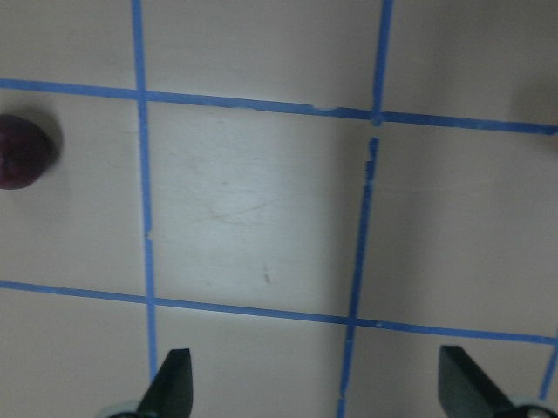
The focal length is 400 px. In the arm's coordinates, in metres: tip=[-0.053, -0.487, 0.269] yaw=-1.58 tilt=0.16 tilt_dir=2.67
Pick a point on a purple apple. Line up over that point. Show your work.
Purple apple: pixel (23, 151)
Going straight down, the gripper lands at: (313, 196)
Gap right in the picture ≈ -0.280 m
Gap up in the picture ≈ 0.057 m
Picture right, in the arm's axes = (cos(yaw), sin(yaw)) = (cos(-1.58), sin(-1.58)) = (-0.009, -1.000)
Picture up, in the arm's axes = (-sin(yaw), cos(yaw)) = (1.000, -0.009)
Move = gap right · picture right + gap up · picture up = -0.280 · (-0.009, -1.000) + 0.057 · (1.000, -0.009) = (0.060, 0.279) m
Goal = tip + move = (-0.053, -0.487) + (0.060, 0.279) = (0.007, -0.208) m
Distance to move = √(0.060² + 0.279²) = 0.285 m
Lined up before moving (within 0.02 m)? 0.285 ≥ 0.02, so no
